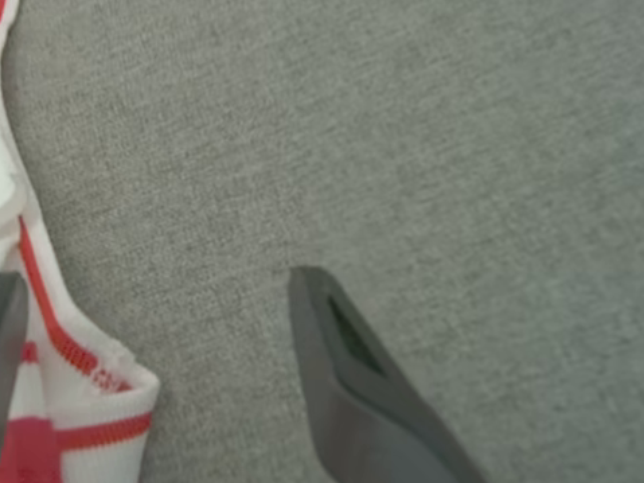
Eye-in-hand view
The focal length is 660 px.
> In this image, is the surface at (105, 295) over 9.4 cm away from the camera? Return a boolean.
true
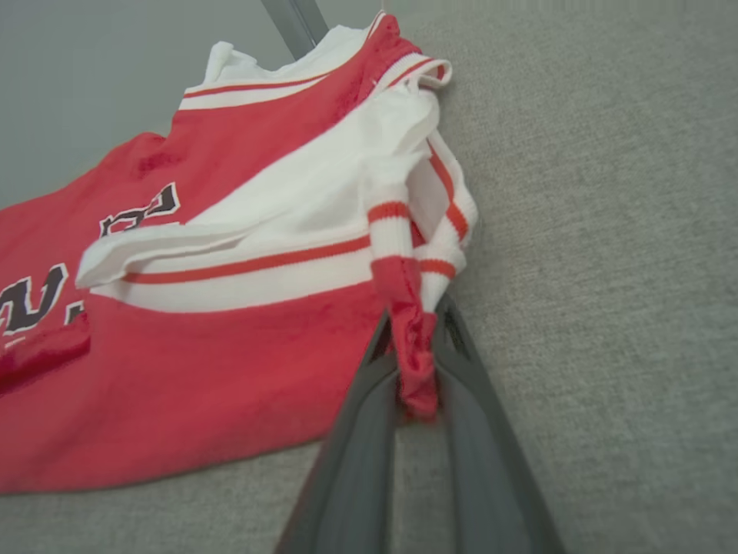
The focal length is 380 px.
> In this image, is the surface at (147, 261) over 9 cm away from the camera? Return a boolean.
true
